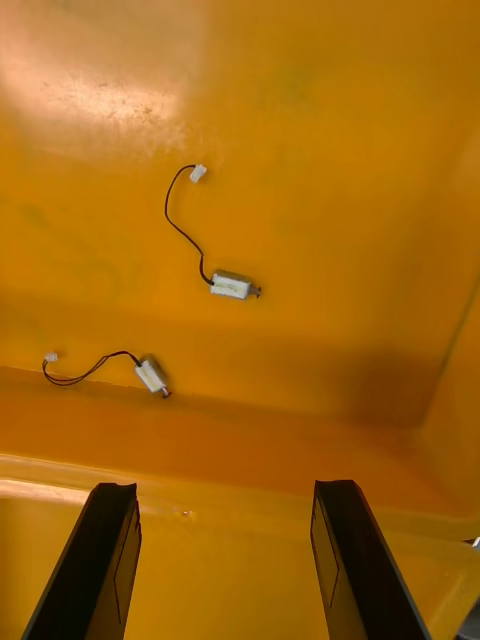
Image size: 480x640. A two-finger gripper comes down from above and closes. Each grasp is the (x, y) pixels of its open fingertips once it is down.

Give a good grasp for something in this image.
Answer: [[221, 310], [235, 254]]

